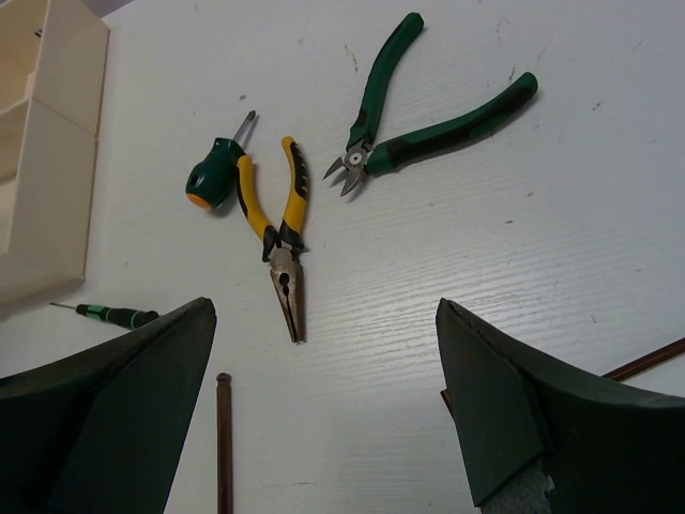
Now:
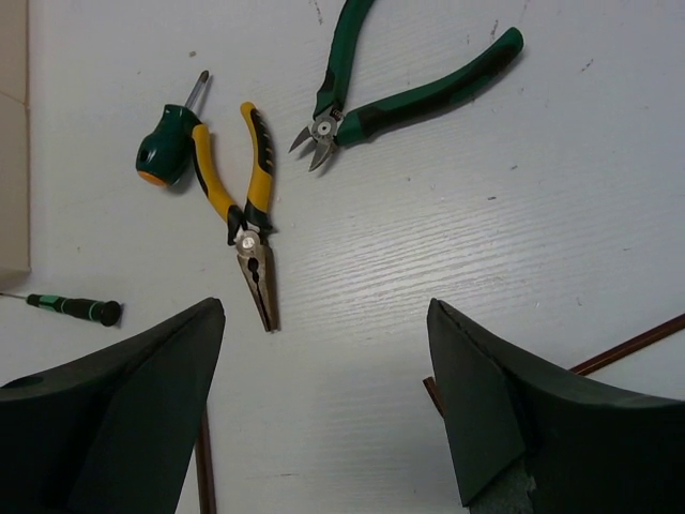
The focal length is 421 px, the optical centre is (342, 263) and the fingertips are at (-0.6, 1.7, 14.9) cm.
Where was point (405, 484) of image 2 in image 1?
[420, 496]
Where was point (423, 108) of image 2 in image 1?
[446, 141]
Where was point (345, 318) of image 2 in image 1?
[367, 331]
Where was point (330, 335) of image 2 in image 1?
[352, 347]
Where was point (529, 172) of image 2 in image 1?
[543, 199]
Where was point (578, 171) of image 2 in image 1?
[590, 198]
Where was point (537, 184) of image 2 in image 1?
[551, 210]
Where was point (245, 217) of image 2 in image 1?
[280, 237]
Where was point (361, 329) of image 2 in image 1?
[382, 342]
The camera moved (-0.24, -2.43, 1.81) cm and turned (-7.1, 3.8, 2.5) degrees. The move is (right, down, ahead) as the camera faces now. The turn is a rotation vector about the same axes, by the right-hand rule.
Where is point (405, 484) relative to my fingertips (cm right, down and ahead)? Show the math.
Match in image 1: (420, 496)
Lens distortion: small
Without the rotation = (420, 496) rotated by (7.1, -3.8, -2.5) degrees = (396, 427)
Disparity in y = 427 - 484 = -57 px
Pixels from centre = 427 - 263 = 164 px
Depth = (focal length · move down - pixels from centre · move ahead) / disparity = (421 · (-2.43) - 164 · 1.81) / (-57) = (-1023.03 - 296.84) / (-57) = -1319.87 / (-57) = 23.2 cm
Right of the camera = (x - centre x) · depth / focal length = (405 - 342) · 23.2 / 421 = 3.5 cm
Down from the camera = (y - centre y) · depth / focal length = (484 - 263) · 23.2 / 421 = 12.2 cm
From the fingertips = (right, down, depth) - fingertips = (3.5, 12.2, 23.2) - (-0.6, 1.7, 14.9) = (4.1, 10.5, 8.3) cm
Between the fingers? no
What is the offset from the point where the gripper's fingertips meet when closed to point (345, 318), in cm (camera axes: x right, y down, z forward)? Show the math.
Match in image 1: (367, 331)
Lens distortion: small
Without the rotation = (367, 331) rotated by (7.1, -3.8, -2.5) degrees = (341, 278)
Disparity in y = 278 - 318 = -40 px
Pixels from centre = 278 - 263 = 15 px
Depth = (focal length · move down - pixels from centre · move ahead) / disparity = (421 · (-2.43) - 15 · 1.81) / (-40) = (-1023.03 - 27.15) / (-40) = -1050.18 / (-40) = 26.3 cm
Right of the camera = (x - centre x) · depth / focal length = (345 - 342) · 26.3 / 421 = 0.2 cm
Down from the camera = (y - centre y) · depth / focal length = (318 - 263) · 26.3 / 421 = 3.4 cm
From the fingertips = (right, down, depth) - fingertips = (0.2, 3.4, 26.3) - (-0.6, 1.7, 14.9) = (0.8, 1.7, 11.4) cm
Between the fingers? no
